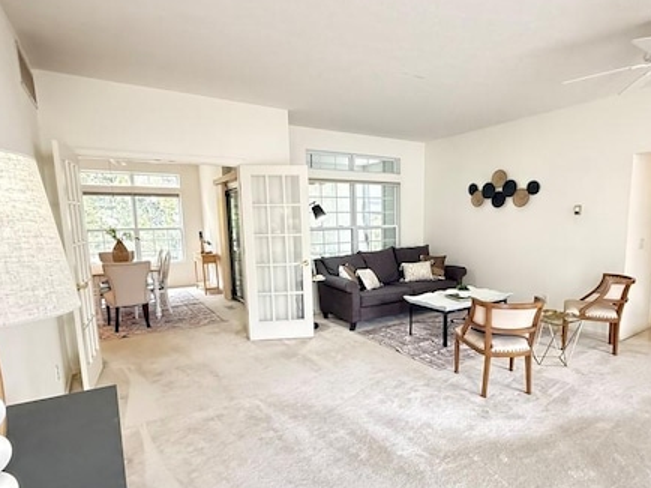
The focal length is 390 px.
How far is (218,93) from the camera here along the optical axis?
4.30m

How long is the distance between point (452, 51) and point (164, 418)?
3.50 m

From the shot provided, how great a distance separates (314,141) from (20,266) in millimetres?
5350

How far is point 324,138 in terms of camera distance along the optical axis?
5.91 m

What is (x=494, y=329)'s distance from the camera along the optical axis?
296cm

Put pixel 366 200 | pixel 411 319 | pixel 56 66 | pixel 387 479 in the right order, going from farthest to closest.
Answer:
1. pixel 366 200
2. pixel 411 319
3. pixel 56 66
4. pixel 387 479

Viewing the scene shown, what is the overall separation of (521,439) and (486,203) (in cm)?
395

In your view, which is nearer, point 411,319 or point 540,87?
point 540,87

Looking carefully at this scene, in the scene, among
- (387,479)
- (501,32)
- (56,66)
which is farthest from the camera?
(56,66)

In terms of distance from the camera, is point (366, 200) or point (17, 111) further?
point (366, 200)

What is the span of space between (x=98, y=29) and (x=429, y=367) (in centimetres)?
366

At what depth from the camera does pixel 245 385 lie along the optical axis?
338cm

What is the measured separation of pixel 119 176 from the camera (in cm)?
838

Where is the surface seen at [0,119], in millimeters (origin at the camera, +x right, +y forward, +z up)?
(-1751, 2428, 665)

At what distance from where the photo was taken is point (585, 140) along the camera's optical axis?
431cm

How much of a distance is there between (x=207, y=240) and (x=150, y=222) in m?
1.18

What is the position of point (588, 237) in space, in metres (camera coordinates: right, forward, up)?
(3.12, 4.30, 0.07)

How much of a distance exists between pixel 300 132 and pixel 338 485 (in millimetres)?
4677

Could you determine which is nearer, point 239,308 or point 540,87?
point 540,87

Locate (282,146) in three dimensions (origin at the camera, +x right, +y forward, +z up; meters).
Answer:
(-0.47, 4.89, 1.15)

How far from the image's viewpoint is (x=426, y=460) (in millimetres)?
2172

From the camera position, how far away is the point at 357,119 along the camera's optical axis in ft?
17.2

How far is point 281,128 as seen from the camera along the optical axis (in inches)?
192
